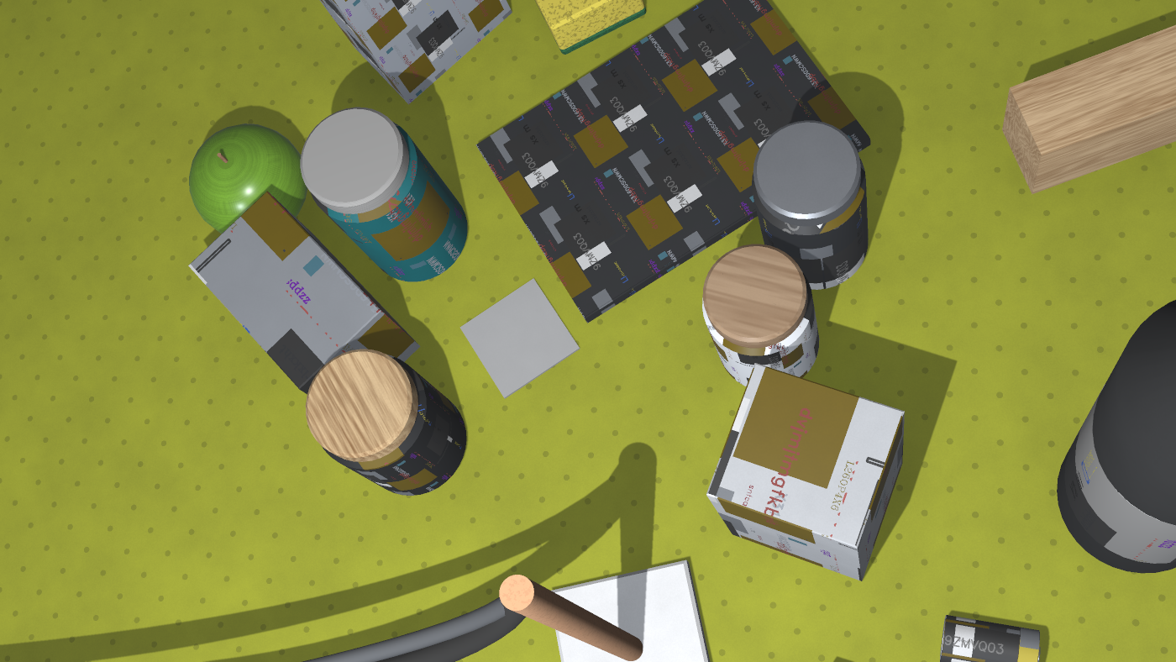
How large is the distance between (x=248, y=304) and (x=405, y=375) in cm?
12.8

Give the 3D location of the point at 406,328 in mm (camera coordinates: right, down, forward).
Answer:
(-116, -2, 932)

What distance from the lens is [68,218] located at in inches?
39.56

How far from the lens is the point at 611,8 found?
939 mm

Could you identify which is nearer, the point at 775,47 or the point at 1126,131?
the point at 1126,131

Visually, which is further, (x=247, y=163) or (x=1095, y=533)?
(x=247, y=163)

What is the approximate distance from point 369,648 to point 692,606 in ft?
0.78

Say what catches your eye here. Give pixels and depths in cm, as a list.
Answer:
- jar [385,422]: 79.9 cm
- box [295,294]: 86.7 cm

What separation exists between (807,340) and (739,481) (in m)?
0.12

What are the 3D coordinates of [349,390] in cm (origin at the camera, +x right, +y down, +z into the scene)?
(-13.2, 3.3, 80.9)

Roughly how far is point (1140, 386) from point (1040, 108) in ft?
0.93

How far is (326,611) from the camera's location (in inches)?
34.97

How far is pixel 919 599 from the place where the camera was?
0.82 meters

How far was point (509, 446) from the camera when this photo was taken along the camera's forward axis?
0.90m

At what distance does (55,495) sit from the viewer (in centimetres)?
94.6

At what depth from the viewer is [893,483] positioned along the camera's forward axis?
2.696ft

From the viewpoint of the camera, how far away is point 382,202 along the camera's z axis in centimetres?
82.3

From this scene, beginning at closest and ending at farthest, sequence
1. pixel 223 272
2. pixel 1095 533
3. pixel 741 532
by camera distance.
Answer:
pixel 1095 533, pixel 741 532, pixel 223 272
